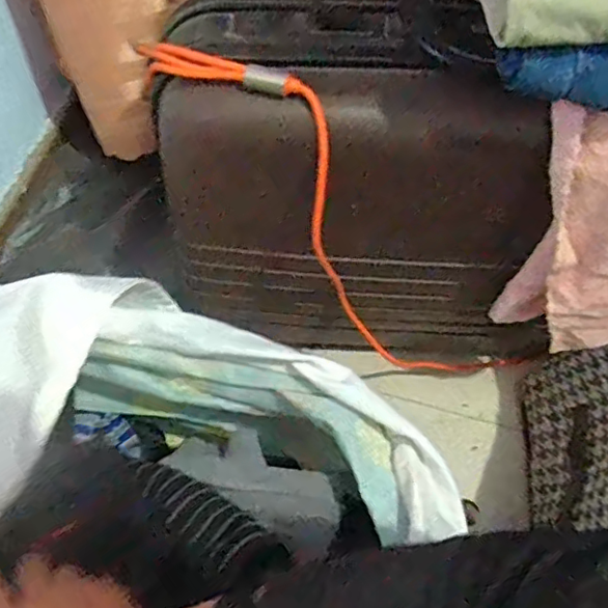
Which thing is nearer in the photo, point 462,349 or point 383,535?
point 383,535

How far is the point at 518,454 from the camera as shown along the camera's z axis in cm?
74.2

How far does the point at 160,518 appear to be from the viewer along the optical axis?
0.461 m

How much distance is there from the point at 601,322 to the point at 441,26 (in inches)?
12.00

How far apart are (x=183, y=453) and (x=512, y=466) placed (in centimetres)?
40.7

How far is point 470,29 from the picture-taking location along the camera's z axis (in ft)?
1.386

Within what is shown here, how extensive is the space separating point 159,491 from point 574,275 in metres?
0.383

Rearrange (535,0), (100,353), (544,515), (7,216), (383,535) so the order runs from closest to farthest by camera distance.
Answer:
(535,0), (383,535), (100,353), (544,515), (7,216)

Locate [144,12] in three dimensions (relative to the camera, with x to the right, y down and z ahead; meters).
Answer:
(-0.172, -0.313, 0.654)

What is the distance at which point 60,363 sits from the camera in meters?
0.463

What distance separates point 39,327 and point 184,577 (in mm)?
222

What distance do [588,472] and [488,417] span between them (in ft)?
0.515

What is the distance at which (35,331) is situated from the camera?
18.61 inches

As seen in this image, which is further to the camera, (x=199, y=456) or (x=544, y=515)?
(x=544, y=515)

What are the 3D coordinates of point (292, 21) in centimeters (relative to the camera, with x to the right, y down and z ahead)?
(-1.0, -21.3, 46.4)

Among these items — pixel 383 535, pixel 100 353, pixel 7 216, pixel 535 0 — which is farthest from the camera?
pixel 7 216

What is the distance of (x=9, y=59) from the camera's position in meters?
0.726

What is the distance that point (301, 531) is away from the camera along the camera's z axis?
18.64 inches

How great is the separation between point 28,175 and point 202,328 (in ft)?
1.389

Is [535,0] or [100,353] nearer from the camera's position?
[535,0]

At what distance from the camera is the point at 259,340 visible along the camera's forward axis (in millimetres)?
503

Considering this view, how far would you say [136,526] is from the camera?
45.7cm

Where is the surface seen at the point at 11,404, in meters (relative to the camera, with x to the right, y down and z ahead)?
(-0.211, 0.072, 0.427)
